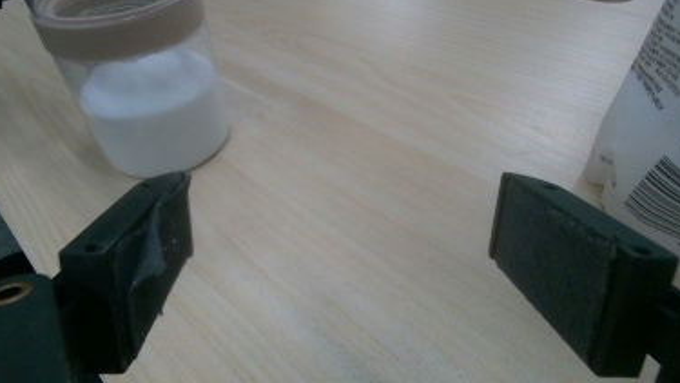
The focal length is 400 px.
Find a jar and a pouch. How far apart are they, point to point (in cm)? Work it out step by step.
Jar: pixel (142, 84), depth ≈ 19.1 cm
Pouch: pixel (655, 118), depth ≈ 16.2 cm
Difference across the image ≈ 22.5 cm
Depth difference = 19.1 − 16.2 = 2.9 cm
Straight-line distance = √(difference across the image² + depth difference²) = √(22.5² + 2.9²) = 22.7 cm
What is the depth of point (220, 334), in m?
0.161
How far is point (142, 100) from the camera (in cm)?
19.8
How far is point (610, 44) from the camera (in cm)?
30.6
